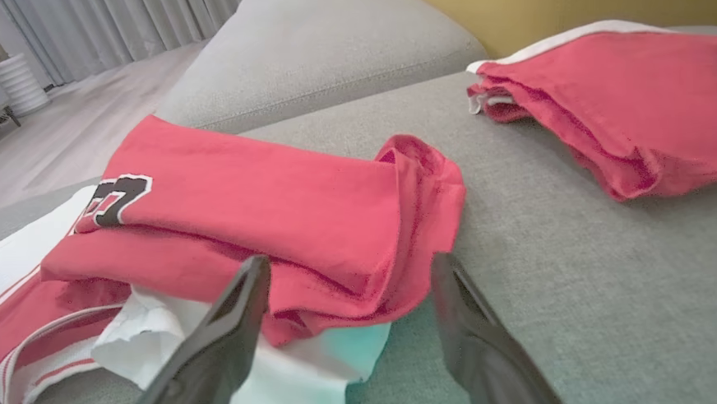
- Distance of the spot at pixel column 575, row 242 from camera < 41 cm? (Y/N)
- Y.
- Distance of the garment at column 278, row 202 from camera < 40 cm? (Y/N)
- Y.
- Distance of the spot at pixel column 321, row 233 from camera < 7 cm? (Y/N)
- N.
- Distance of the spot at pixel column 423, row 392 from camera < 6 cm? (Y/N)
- N.
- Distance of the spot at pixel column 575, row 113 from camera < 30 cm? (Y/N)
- Y.
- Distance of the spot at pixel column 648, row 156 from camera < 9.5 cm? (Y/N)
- N.
